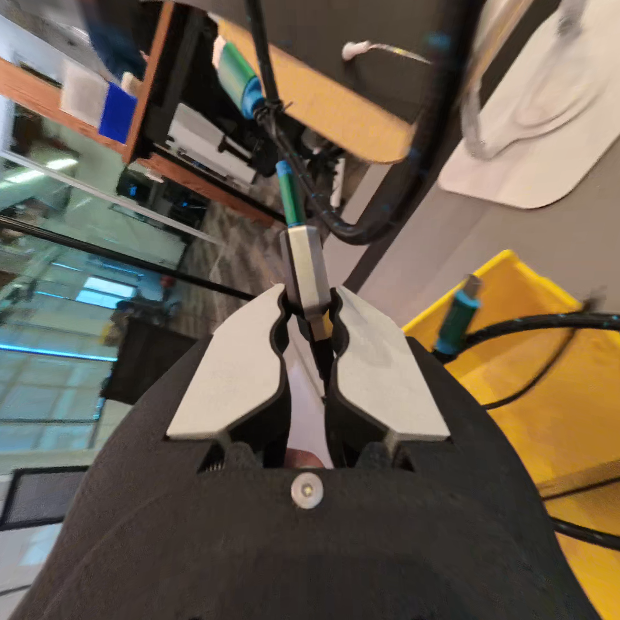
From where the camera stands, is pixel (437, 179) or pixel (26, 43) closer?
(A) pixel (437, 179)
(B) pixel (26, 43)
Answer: (A) pixel (437, 179)
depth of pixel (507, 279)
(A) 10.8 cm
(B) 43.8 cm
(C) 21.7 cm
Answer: (C) 21.7 cm
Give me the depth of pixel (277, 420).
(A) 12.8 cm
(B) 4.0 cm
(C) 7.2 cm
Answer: (C) 7.2 cm
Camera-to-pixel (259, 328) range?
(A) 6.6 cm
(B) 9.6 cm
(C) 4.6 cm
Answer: (B) 9.6 cm
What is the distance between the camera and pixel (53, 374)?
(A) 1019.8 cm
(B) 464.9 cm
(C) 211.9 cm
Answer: (B) 464.9 cm
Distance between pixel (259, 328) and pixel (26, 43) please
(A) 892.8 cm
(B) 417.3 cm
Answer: (B) 417.3 cm
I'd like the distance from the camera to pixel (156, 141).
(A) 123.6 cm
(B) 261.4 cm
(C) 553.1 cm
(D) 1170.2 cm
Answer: (A) 123.6 cm
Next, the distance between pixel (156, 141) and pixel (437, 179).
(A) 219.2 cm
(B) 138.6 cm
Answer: (B) 138.6 cm
